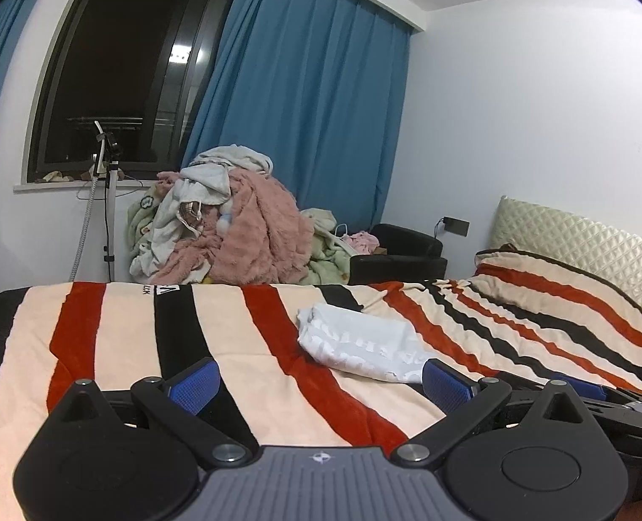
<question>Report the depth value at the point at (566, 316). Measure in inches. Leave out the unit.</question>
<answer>37.2</answer>
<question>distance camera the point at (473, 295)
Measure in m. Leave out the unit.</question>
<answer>1.200</answer>
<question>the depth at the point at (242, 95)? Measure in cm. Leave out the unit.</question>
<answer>163.5</answer>
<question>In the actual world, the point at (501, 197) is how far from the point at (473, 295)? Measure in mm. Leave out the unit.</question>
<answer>694</answer>
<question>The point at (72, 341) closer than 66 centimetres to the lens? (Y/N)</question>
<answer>Y</answer>
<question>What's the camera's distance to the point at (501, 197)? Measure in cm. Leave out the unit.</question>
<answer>151.6</answer>
